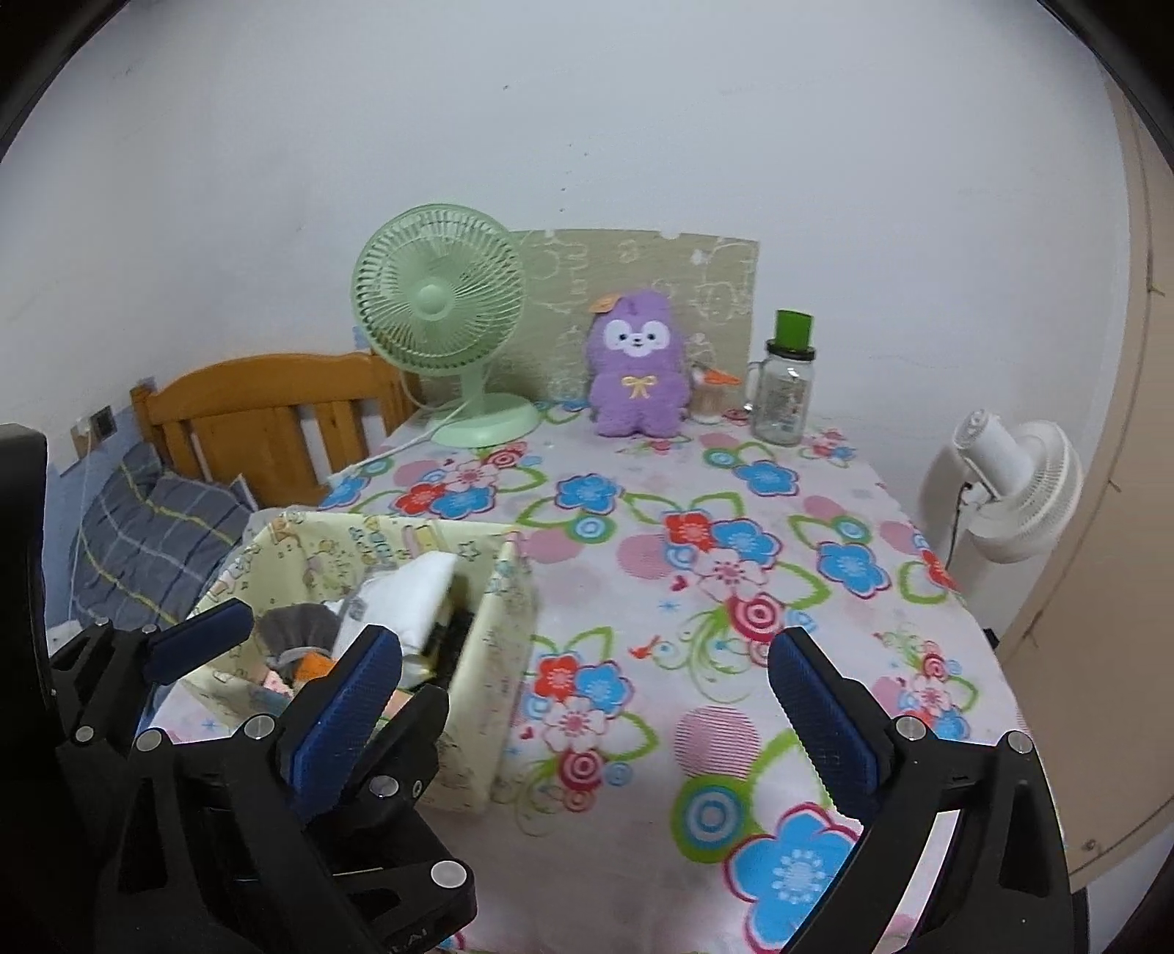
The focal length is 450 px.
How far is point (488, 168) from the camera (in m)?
0.54
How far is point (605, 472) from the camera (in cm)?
52.9
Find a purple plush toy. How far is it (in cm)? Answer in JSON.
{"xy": [638, 366], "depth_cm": 58.2}
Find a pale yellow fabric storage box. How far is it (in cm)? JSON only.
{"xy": [507, 646], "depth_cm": 24.1}
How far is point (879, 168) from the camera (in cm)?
45.1
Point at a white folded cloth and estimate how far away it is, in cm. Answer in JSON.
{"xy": [412, 595], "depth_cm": 23.4}
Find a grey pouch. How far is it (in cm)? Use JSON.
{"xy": [293, 627], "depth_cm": 23.9}
